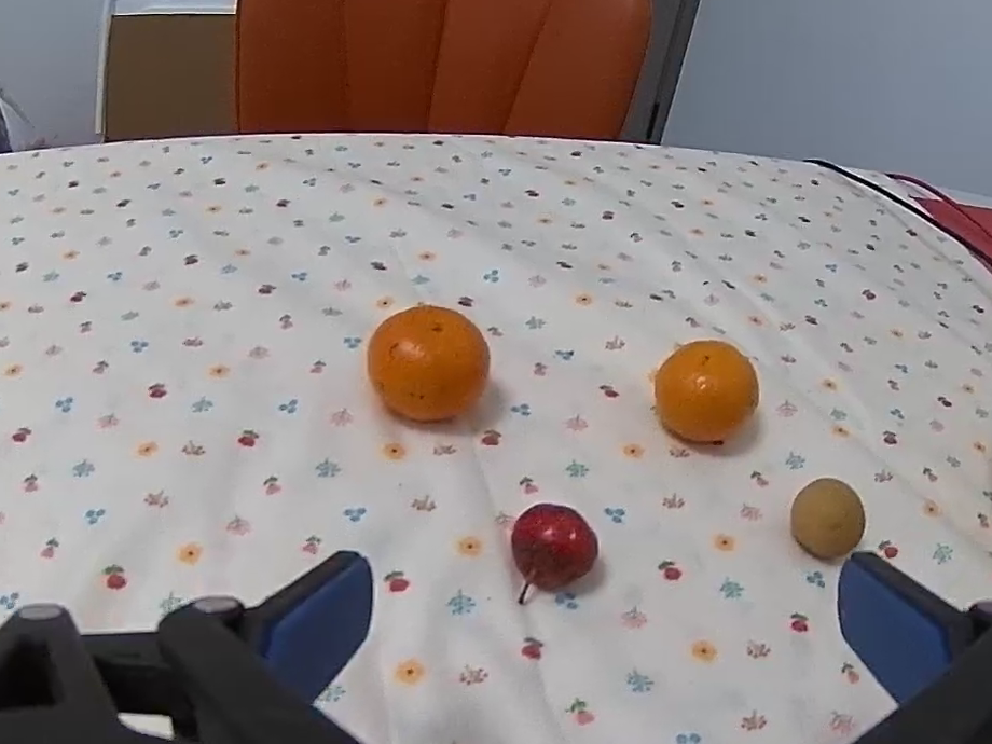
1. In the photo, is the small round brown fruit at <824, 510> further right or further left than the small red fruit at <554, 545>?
right
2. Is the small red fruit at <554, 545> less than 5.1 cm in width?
Yes
